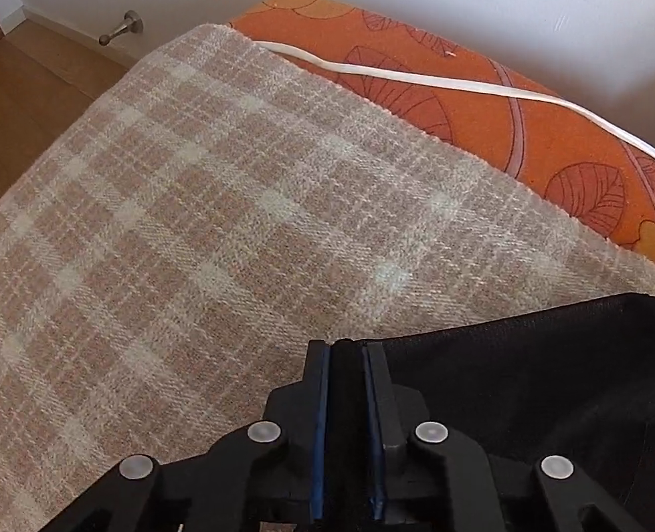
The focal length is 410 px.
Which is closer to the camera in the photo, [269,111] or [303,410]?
[303,410]

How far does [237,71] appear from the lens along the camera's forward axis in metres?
0.17

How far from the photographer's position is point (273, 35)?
7.21 inches

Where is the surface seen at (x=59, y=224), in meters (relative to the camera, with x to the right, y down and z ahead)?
(-0.111, -0.016, 0.146)

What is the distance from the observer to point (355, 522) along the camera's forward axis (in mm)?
94

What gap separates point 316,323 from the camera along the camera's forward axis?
12.7 centimetres

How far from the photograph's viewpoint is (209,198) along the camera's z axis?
0.479 feet

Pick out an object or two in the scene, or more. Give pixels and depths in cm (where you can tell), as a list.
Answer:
- white cable (468, 86)
- orange floral sheet (535, 142): 15.1 cm
- black garment (635, 415): 10.1 cm
- plaid blanket (174, 236): 14.1 cm

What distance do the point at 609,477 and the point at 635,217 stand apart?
0.10 m

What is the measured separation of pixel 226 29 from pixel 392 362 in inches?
7.04

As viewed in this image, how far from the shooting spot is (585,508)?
2.06 inches

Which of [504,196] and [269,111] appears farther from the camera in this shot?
[269,111]

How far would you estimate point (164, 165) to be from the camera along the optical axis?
15.3 cm

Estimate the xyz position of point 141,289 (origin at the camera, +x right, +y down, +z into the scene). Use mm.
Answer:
(-64, 8, 134)

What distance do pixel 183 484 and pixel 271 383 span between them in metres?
0.06

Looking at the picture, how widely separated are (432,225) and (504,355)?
5.0 cm

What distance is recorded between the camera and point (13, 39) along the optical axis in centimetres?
78.5

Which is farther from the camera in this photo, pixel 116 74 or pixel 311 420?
pixel 116 74
